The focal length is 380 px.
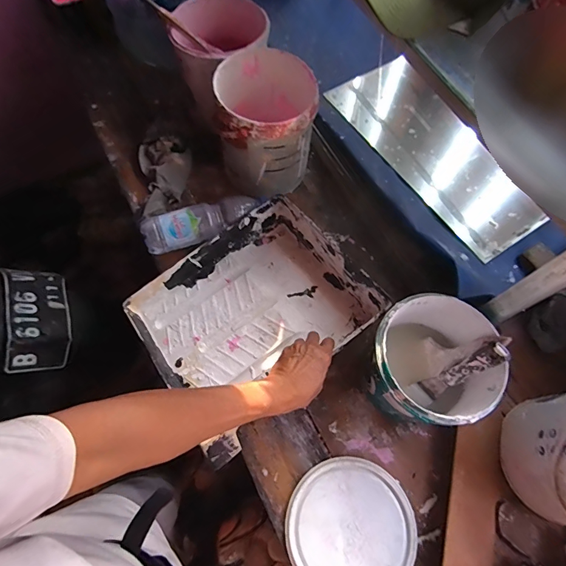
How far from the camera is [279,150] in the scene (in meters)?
0.66

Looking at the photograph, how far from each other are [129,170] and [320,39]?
59.5 centimetres

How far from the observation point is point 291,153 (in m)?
0.69

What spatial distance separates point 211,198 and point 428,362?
1.699 ft

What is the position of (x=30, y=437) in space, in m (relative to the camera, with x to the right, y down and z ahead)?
(-0.169, 0.103, 0.255)

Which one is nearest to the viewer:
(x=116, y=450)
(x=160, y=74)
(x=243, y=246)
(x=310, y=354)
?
(x=116, y=450)

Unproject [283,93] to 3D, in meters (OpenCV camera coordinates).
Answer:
(0.002, -0.367, 0.737)

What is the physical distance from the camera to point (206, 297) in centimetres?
67.3

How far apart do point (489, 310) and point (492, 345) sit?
0.06 meters

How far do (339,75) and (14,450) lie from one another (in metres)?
0.94

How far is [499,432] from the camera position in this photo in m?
0.60

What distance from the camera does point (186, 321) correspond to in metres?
0.65

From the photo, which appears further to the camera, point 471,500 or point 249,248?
point 249,248

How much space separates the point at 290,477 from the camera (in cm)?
57.8

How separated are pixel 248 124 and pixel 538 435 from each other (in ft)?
2.03

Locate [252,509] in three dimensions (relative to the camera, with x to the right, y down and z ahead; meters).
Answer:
(-0.094, 0.693, 1.168)

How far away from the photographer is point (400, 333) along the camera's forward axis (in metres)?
0.64

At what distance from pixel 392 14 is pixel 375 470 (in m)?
0.63

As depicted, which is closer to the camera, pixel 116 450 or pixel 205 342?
pixel 116 450

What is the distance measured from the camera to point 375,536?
1.770ft

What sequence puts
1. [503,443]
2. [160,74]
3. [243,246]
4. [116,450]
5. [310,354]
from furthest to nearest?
[160,74] → [243,246] → [503,443] → [310,354] → [116,450]

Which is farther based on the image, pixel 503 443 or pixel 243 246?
pixel 243 246

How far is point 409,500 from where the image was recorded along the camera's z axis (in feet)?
1.87
